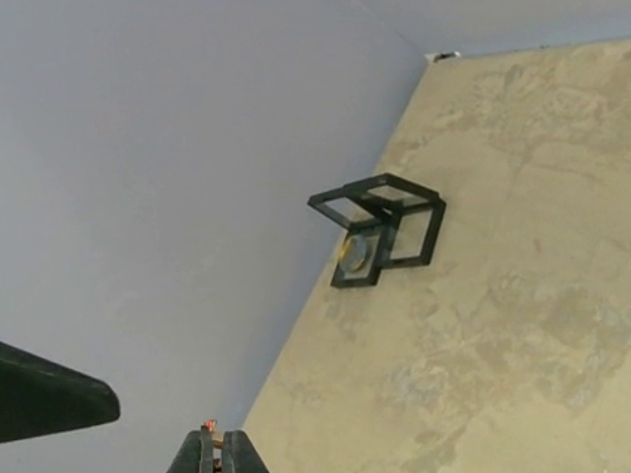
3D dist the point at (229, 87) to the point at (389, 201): 21.8 centimeters
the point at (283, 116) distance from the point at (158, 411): 38.1 centimeters
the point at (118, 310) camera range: 71.1 centimeters
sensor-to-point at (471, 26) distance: 72.0 centimeters
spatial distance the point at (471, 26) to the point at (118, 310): 49.0 centimeters
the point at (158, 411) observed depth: 75.2 centimeters
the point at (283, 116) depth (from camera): 76.3 centimeters
